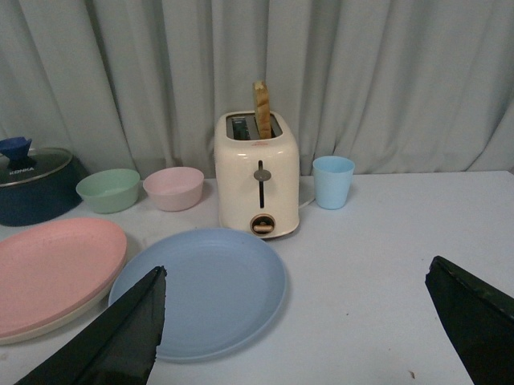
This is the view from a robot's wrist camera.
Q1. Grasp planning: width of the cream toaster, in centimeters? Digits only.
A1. 12.6

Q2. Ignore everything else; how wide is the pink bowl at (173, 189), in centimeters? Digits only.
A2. 11.7

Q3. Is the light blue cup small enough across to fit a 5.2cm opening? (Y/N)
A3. N

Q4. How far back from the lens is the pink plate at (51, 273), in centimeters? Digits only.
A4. 47.2

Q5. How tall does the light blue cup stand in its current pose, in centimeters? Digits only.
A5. 8.0

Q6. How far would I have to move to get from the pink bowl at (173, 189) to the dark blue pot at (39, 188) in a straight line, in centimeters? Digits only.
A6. 24.0

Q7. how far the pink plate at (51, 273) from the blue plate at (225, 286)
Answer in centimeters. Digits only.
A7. 26.4

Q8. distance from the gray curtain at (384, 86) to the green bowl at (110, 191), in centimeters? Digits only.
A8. 59.6

